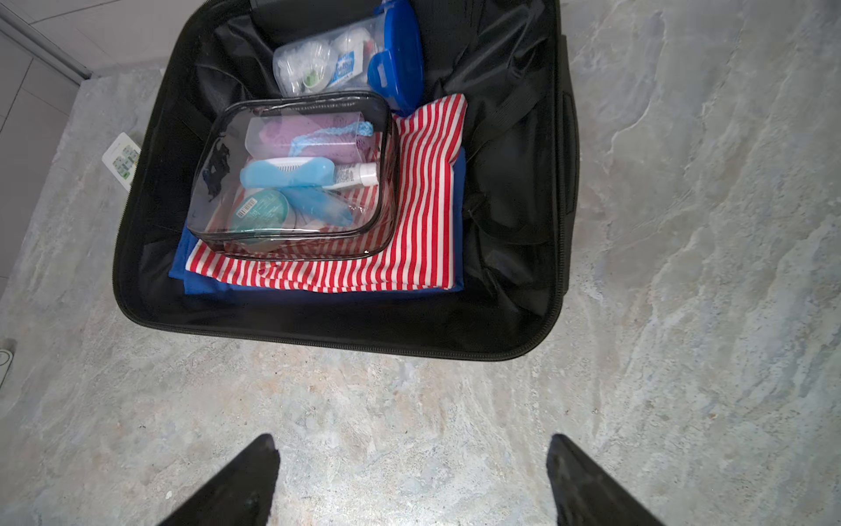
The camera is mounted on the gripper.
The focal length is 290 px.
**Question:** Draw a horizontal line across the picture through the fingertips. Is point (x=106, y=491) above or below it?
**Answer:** below

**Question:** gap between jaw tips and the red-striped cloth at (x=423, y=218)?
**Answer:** 18.8 centimetres

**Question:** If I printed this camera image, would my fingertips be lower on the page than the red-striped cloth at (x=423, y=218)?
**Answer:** yes

